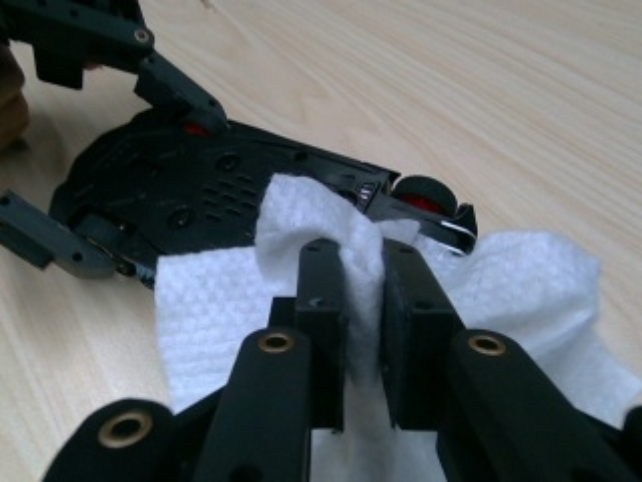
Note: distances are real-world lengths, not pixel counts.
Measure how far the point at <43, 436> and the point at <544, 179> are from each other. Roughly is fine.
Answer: approximately 21 centimeters
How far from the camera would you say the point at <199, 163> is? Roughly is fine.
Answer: approximately 15 centimeters
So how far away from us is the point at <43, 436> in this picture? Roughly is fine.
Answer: approximately 13 centimeters
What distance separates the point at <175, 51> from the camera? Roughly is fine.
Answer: approximately 27 centimeters
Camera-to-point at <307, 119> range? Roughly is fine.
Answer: approximately 22 centimeters
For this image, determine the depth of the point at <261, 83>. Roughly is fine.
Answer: approximately 24 centimeters
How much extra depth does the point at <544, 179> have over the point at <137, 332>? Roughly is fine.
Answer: approximately 3 centimeters
